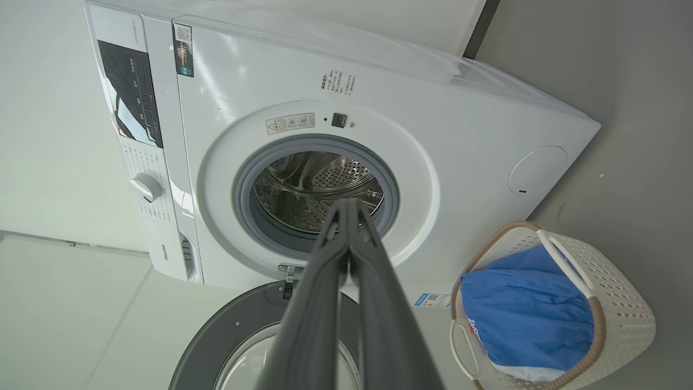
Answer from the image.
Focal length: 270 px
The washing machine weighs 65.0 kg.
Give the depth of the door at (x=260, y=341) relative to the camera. The camera is 0.545 metres from the door at (x=260, y=341).
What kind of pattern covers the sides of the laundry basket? Small holes
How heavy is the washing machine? 65.0 kg
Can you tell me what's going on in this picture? A gripper points toward an open, white front-loading washing machine, with a basket holding blue fabric beside it on a grey floor.
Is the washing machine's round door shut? No, it's open
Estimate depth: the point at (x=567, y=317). Roughly 0.410 metres from the viewpoint.
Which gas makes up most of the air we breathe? Nitrogen
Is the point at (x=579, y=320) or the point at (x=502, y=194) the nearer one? Going with the point at (x=579, y=320).
